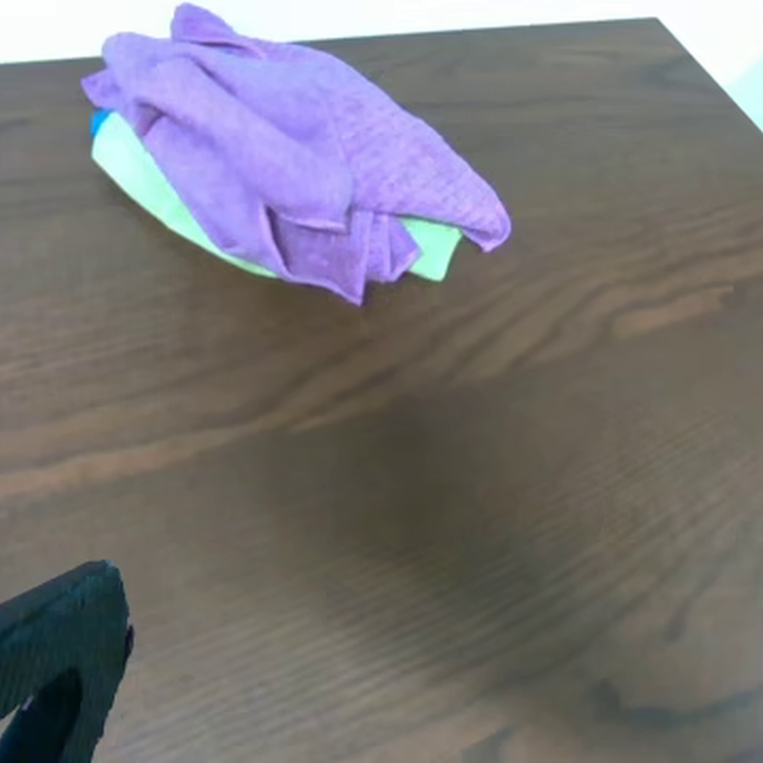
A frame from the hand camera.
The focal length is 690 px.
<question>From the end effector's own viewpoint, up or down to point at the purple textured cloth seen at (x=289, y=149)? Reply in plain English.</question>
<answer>Move the hand up.</answer>
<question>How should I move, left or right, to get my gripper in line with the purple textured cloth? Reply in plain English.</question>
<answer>left</answer>
